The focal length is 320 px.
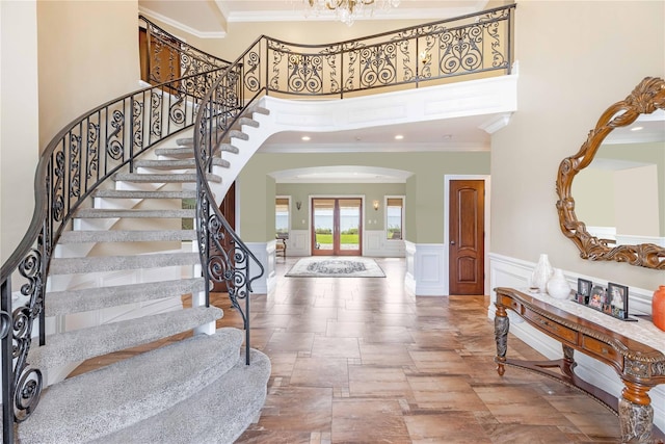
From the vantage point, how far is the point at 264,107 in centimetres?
471

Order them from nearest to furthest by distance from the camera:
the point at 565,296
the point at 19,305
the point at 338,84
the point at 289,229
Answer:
1. the point at 19,305
2. the point at 565,296
3. the point at 338,84
4. the point at 289,229

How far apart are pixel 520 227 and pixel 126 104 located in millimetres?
5148

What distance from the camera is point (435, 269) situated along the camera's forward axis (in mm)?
6145

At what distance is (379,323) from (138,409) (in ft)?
10.4

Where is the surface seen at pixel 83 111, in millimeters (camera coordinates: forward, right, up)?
(3475, -2709, 1199)

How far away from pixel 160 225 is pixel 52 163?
6.72 ft

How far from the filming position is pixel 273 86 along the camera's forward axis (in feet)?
22.2

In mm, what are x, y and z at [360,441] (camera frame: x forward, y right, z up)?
(2070, 179, -1422)

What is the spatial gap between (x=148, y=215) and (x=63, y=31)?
6.77 feet

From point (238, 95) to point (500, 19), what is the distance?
4006 millimetres

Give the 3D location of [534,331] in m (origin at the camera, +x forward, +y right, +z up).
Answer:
(3.59, 2.27, -1.23)

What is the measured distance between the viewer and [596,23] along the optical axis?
2.67m

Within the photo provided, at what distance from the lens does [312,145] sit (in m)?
6.07

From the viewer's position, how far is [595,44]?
8.80ft

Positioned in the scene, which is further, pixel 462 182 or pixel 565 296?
pixel 462 182

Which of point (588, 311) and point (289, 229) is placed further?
point (289, 229)

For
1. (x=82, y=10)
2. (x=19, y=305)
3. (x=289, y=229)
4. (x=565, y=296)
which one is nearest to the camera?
(x=19, y=305)

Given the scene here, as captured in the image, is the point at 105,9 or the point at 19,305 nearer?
the point at 19,305

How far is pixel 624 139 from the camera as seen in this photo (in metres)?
2.42

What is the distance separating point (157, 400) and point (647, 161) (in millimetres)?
3493

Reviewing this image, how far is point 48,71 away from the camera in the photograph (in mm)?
2977

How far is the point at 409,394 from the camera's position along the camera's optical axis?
8.57ft
